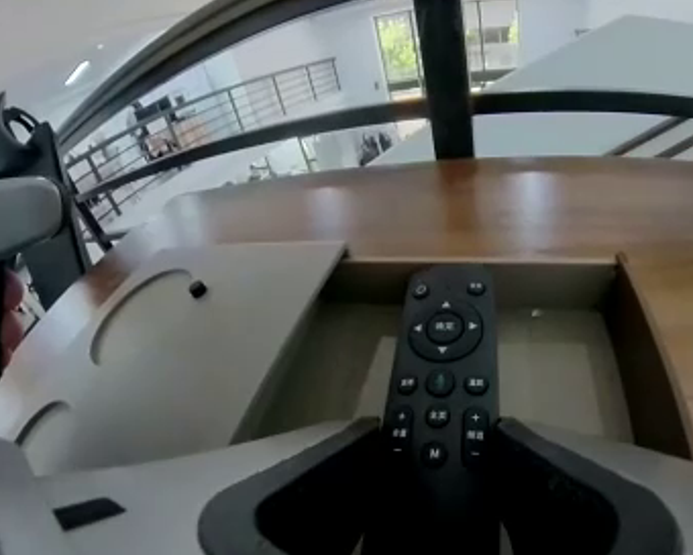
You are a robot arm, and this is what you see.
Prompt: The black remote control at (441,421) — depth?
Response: about 3.8 inches

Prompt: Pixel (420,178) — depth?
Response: about 13.1 inches

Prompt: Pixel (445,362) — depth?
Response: about 4.1 inches

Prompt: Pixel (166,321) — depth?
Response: about 6.9 inches

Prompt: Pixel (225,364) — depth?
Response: about 5.3 inches

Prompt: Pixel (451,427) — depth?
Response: about 3.8 inches

